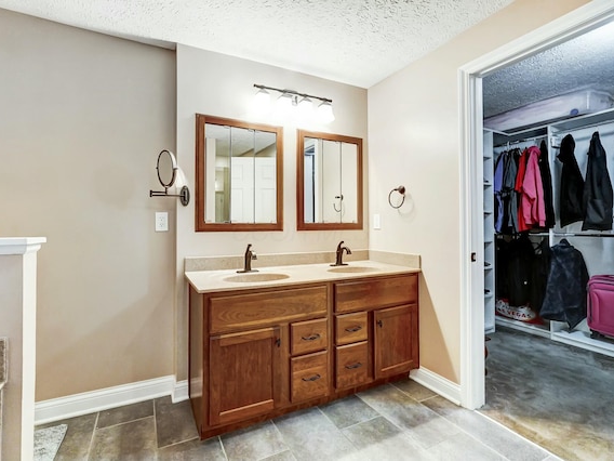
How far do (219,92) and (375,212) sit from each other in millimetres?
1518

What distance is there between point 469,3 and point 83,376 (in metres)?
3.08

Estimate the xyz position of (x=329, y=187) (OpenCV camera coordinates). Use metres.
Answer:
(0.18, -0.35, 2.63)

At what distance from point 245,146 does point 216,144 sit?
8.1 inches

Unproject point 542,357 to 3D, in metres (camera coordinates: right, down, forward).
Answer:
(1.96, 1.06, 2.71)

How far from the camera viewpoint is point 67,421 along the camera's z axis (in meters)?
1.82

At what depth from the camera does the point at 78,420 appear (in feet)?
6.01

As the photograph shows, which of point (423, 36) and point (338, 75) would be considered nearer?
point (423, 36)

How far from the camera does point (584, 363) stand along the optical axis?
2584 millimetres

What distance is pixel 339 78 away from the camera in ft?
8.50

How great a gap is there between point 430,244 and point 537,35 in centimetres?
126

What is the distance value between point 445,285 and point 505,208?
6.00ft

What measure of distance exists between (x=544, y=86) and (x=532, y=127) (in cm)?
47

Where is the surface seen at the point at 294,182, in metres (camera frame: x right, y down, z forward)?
(-0.10, -0.37, 2.46)

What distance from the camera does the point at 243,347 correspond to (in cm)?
169

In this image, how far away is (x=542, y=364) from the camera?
2.58 metres

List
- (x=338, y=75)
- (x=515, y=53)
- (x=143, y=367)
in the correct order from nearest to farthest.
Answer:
(x=515, y=53)
(x=143, y=367)
(x=338, y=75)

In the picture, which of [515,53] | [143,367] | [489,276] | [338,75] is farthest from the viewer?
[489,276]

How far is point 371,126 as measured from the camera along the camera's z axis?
9.06 ft

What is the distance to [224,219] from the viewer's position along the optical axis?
2.22 meters

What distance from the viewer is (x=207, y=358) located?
1.60 meters

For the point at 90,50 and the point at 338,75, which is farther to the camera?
the point at 338,75
